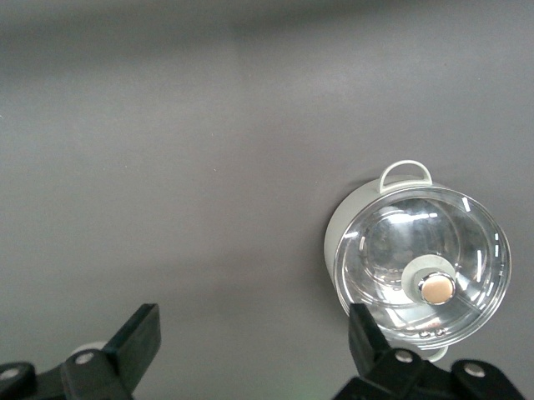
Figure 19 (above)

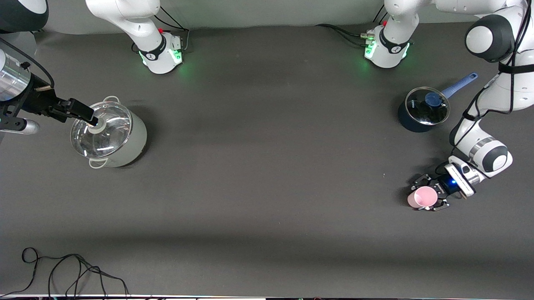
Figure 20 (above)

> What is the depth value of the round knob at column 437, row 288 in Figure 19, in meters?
Around 0.392 m
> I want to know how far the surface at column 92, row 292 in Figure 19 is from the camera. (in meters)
Around 0.632 m
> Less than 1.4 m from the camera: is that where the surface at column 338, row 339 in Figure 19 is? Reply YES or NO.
YES
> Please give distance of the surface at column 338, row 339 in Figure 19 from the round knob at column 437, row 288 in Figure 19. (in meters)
Around 0.285 m
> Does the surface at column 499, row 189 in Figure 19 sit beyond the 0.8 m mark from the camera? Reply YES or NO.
NO
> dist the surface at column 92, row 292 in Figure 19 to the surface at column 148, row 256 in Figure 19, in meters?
Around 0.145 m
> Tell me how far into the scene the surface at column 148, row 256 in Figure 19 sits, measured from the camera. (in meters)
Around 0.611 m
